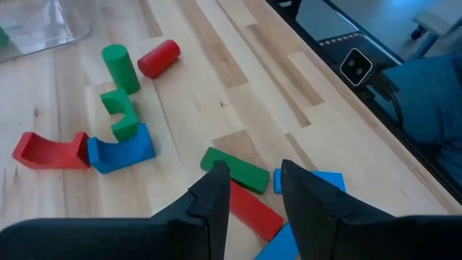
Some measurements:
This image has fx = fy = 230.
Teleop check — nudging the hand 4 cm forward, would it still be short of the red bar at pixel (253, 211)?
yep
From the gripper's perspective, how far above or below its aim is the red bar at pixel (253, 211), in centimetres?
down by 9.5 cm
